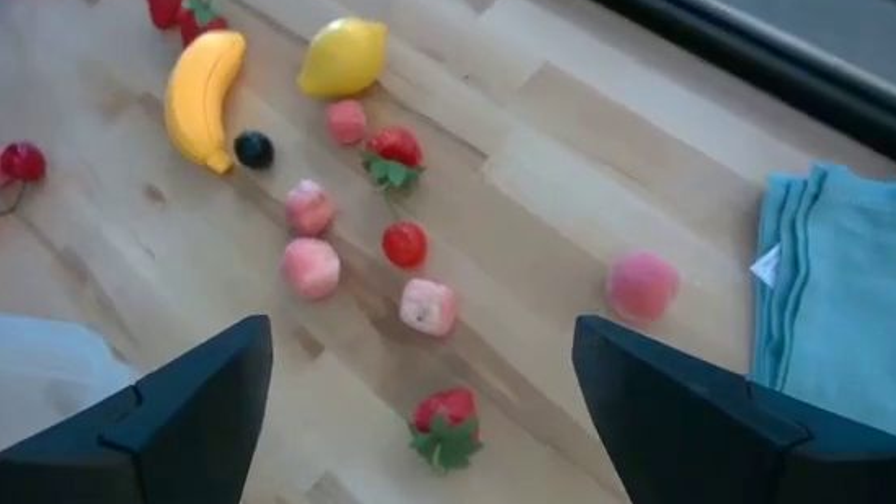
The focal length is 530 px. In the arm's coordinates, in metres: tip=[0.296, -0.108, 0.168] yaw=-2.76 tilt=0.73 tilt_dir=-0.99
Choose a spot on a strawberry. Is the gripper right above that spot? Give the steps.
Strawberry: pixel (443, 423)
Where the gripper would land: (468, 397)
Offset right in the image ~ -0.011 m
Offset up in the image ~ -0.012 m
Image right, in the arm's axes = (cos(yaw), sin(yaw)) = (cos(-2.76), sin(-2.76)) = (-0.928, -0.372)
Image up, in the arm's axes = (-sin(yaw), cos(yaw)) = (0.372, -0.928)
Move = offset right * image right + offset up * image up = -0.011 * (-0.928, -0.372) + (-0.012) * (0.372, -0.928) = (0.006, 0.015) m
New position = tip + move = (0.296, -0.108) + (0.006, 0.015) = (0.302, -0.093) m
Distance to move = sqrt(0.006**2 + 0.015**2) = 0.016 m
Lined up (within 0.02 m)? 0.016 < 0.02, so yes
